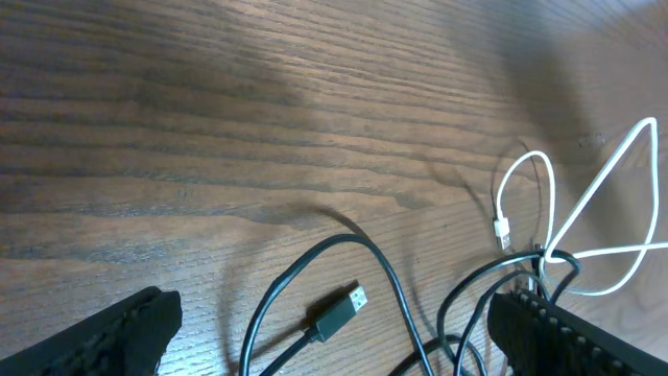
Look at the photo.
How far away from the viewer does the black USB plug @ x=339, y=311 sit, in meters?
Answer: 0.192
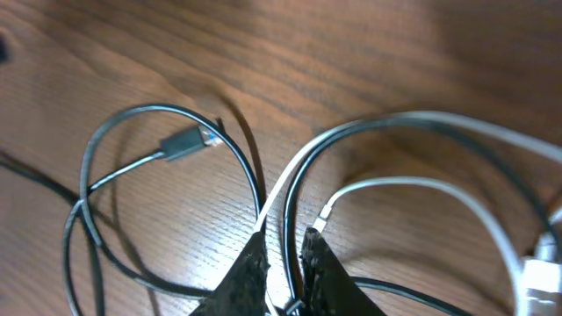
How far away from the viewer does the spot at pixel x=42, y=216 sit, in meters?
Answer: 0.209
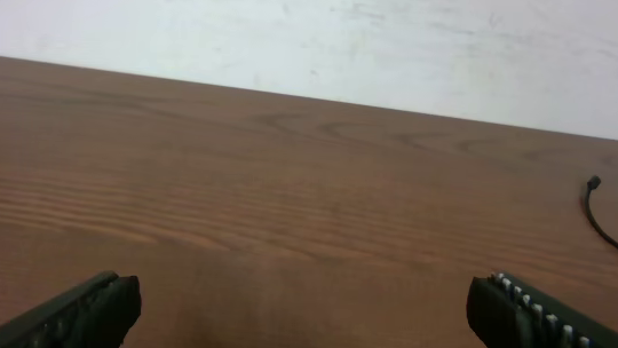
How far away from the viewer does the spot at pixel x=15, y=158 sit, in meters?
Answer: 0.375
